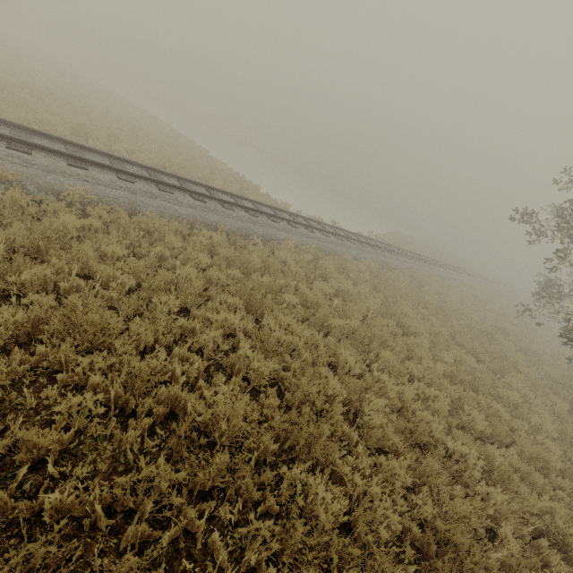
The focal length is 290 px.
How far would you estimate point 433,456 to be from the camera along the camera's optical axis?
5004 millimetres

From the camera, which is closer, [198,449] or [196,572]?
[196,572]

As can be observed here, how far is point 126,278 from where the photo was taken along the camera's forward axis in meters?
5.27

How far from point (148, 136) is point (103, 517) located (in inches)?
864

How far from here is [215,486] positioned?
3262mm

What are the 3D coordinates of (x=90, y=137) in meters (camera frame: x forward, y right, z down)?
(13.33, -9.10, -6.93)

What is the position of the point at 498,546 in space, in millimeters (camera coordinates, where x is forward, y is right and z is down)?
(4250, 3141, 3858)

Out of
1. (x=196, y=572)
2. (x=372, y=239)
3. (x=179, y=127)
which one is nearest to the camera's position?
(x=196, y=572)

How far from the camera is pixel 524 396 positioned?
30.7ft

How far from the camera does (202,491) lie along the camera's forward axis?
327cm

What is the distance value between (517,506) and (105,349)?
264 inches

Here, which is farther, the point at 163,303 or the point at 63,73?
the point at 63,73

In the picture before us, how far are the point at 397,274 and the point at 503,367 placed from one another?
20.2 feet

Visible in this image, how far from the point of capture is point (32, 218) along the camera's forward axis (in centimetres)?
632

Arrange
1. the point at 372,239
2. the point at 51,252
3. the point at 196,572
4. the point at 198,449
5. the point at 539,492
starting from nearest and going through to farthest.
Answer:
the point at 196,572 < the point at 198,449 < the point at 51,252 < the point at 539,492 < the point at 372,239

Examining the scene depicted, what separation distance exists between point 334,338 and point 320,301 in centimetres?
127

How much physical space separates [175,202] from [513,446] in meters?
11.7

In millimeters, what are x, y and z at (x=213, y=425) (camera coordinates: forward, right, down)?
(3703, -943, 1799)

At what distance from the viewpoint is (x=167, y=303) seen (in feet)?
17.3

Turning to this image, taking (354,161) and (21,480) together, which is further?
(354,161)

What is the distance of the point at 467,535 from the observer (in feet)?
11.1

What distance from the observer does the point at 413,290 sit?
1382 centimetres
